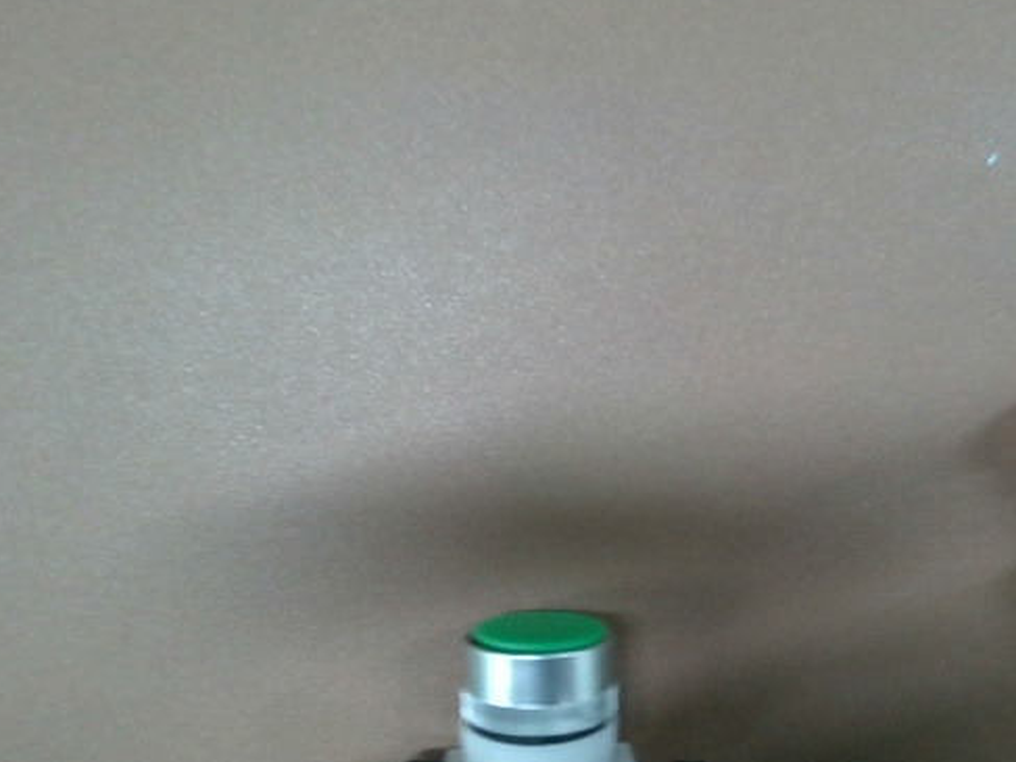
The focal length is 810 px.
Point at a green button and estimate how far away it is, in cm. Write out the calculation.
Pixel: (520, 629)
Opposite edges: (472, 631), (608, 631)
Size in the image = 608 - 472 = 136 px
True size ≈ 2.5 cm
Depth = focal length × true size / size in the image = 810 × 2.5 / 136 = 14.9 cm
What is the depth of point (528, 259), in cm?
15.5
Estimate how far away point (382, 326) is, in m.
0.153
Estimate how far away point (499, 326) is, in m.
0.156
